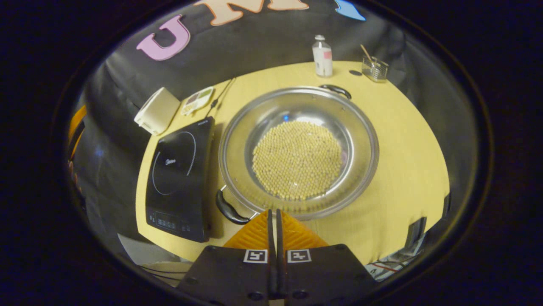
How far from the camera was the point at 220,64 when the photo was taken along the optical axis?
436 millimetres

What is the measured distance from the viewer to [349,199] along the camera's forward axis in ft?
0.542

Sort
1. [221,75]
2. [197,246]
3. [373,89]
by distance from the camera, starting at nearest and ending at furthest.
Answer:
[197,246] < [373,89] < [221,75]

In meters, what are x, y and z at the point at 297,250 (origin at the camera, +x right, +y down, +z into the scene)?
(0.016, 0.067, 0.066)

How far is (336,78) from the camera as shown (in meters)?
0.367

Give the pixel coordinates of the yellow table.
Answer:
(407, 140)

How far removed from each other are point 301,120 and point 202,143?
0.244 meters

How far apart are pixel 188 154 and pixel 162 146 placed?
0.163 m

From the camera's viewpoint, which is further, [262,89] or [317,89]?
[262,89]

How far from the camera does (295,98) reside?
27.5 cm

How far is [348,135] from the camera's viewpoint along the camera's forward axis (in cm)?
23.6

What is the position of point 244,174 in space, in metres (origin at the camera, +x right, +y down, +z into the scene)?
(-0.055, 0.041, 0.263)

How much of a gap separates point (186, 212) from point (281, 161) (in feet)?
0.803

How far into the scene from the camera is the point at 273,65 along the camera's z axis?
481 mm

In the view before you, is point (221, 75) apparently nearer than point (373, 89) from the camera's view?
No

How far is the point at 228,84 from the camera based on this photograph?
49.8cm

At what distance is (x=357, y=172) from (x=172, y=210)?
1.305 ft

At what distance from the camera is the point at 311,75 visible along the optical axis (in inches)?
15.93
